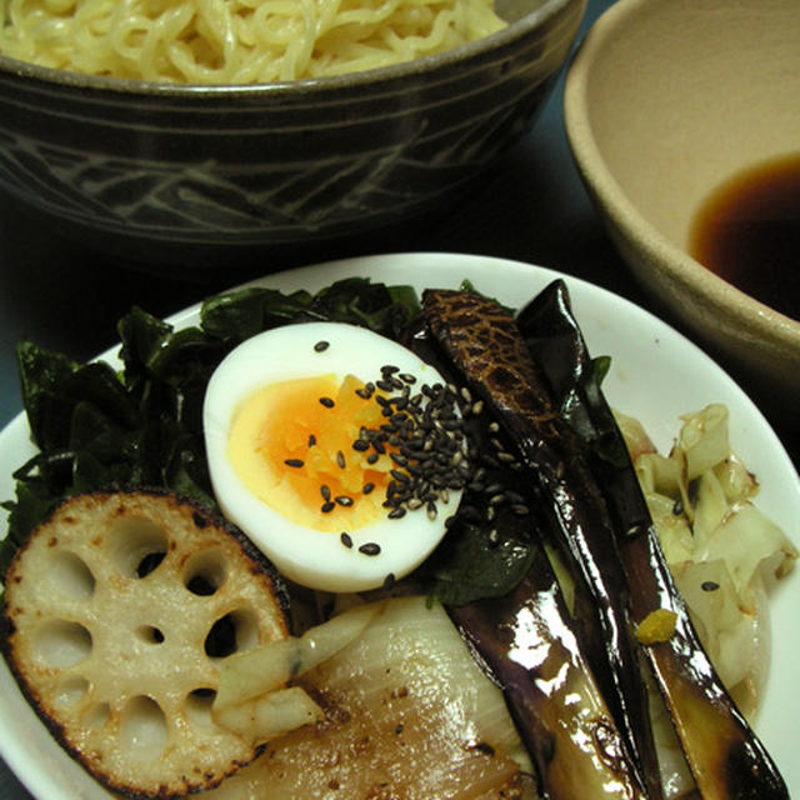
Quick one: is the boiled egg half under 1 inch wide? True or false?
False

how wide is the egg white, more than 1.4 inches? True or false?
True

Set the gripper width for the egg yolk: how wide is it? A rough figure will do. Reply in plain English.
Approximately 1 inch.

